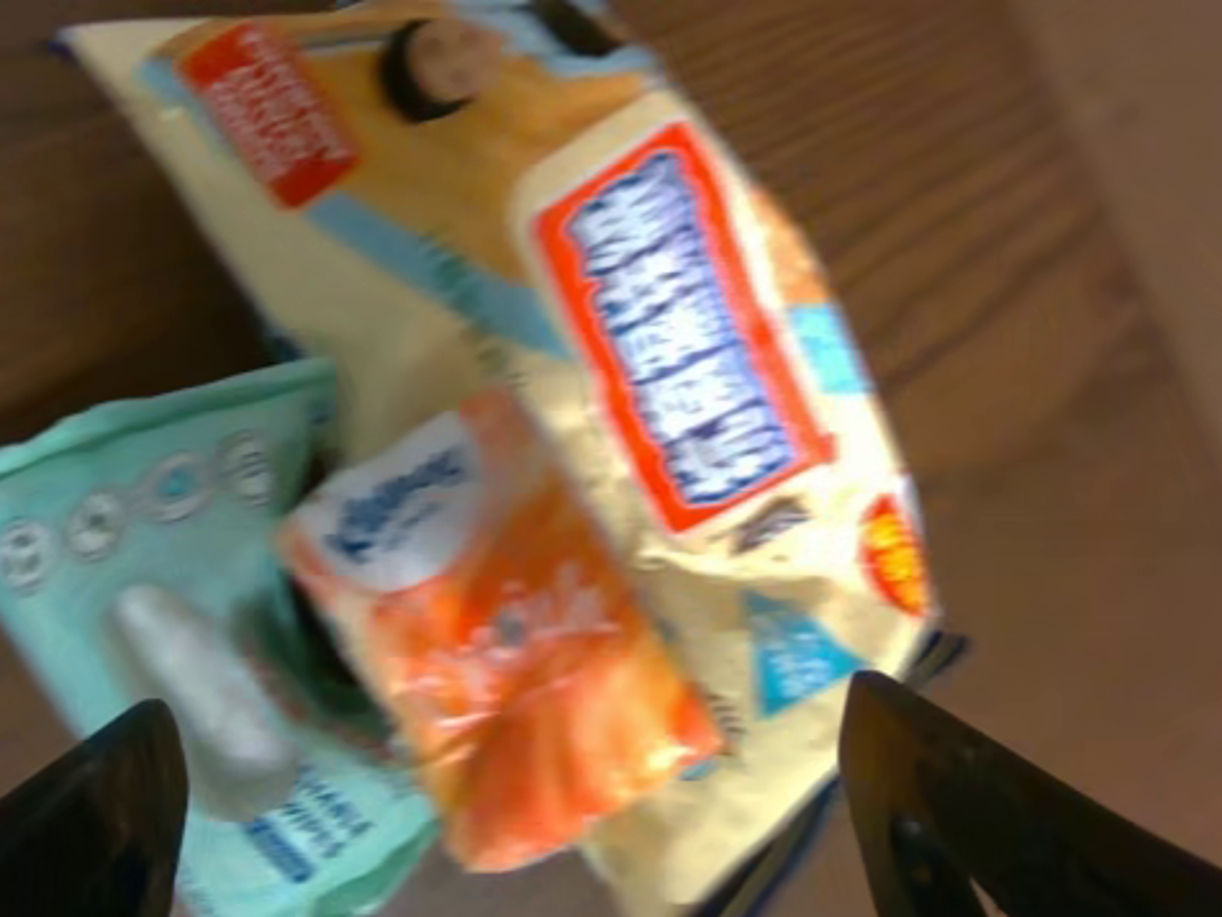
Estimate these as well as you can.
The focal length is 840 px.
Viewed from the camera, which direction does the orange plastic-wrapped packet located at x=453, y=561 move if it trades places with the teal wipes pack: left or right?
A: left B: right
=> A
If a gripper meant to grasp the rightmost of the orange plastic-wrapped packet located at x=453, y=561 or the teal wipes pack in the image slipped onto the other one, which did it end up grasping?
A: the teal wipes pack B: the orange plastic-wrapped packet
=> A
